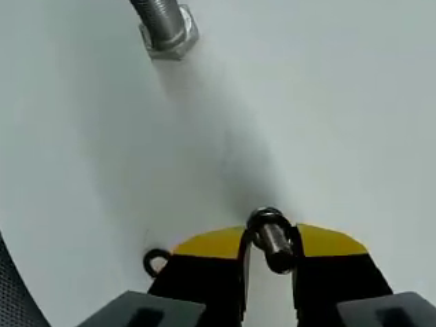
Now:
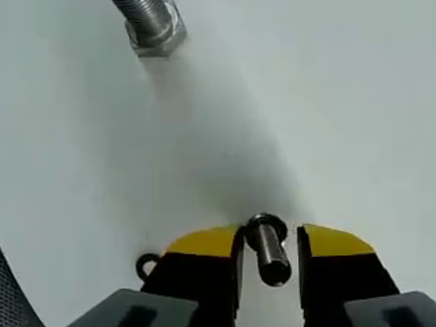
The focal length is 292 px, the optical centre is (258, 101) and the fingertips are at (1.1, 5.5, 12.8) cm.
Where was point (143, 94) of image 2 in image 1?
[153, 95]
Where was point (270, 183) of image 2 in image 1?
[273, 184]
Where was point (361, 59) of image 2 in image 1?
[360, 68]
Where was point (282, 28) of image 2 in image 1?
[288, 35]
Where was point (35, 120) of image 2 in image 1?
[42, 116]
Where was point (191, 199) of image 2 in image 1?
[195, 199]
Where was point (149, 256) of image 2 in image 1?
[157, 251]
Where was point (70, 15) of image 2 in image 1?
[81, 14]
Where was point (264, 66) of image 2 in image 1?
[271, 72]
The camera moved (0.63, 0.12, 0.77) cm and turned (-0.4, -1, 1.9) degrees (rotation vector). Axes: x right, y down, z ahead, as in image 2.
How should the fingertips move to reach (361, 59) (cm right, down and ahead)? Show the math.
Same point in image 1: (360, 68)
Lens distortion: small
Corrected for the turn = (360, 68) rotated by (0.4, 1, -1.9) degrees = (365, 62)
Parallax in x = 365 - 361 = 4 px, too small to triangulate
Depth ~ 15.3 cm
Right of the camera ~ 5.7 cm
Down from the camera ~ -2.3 cm
Offset = (right, down, depth) - fingertips = (5.7, -2.3, 15.3) - (1.1, 5.5, 12.8) = (4.6, -7.8, 2.5) cm
Between the fingers? no
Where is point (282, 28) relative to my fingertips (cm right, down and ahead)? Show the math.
Same point in image 1: (288, 35)
Lens distortion: small
Corrected for the turn = (288, 35) rotated by (0.4, 1, -1.9) degrees = (291, 32)
Parallax in x = 291 - 282 = 9 px, too small to triangulate
Depth ~ 15.4 cm
Right of the camera ~ 1.3 cm
Down from the camera ~ -4.0 cm
Offset = (right, down, depth) - fingertips = (1.3, -4.0, 15.4) - (1.1, 5.5, 12.8) = (0.2, -9.5, 2.6) cm
Between the fingers? no
